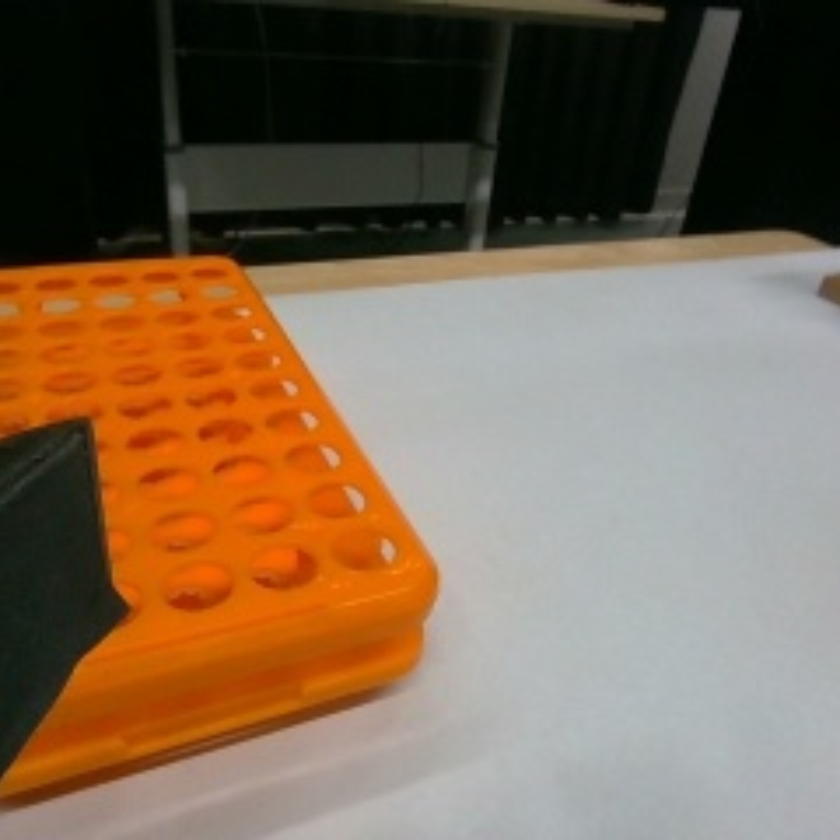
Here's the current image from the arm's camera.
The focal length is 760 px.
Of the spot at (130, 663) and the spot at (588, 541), the spot at (130, 663) is higher.
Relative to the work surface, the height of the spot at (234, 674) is 3 centimeters.
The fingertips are 12 centimeters off the work surface.
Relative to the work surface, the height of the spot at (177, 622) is 5 centimeters.
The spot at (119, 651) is 5 centimeters above the work surface.
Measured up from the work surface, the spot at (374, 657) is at 2 centimeters.
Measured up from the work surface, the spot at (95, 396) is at 5 centimeters.
